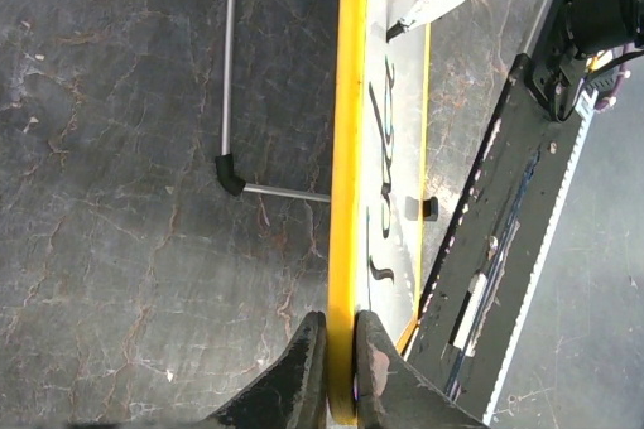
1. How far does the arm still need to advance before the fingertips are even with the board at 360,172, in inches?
Something like 0.7 in.
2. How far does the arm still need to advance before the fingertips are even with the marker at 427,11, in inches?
Something like 3.6 in.
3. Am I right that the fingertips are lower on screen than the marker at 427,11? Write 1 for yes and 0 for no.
1.
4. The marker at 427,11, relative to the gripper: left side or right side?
From what I can see, right.
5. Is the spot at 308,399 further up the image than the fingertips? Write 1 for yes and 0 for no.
0.
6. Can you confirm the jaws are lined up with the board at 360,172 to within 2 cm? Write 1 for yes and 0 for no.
0
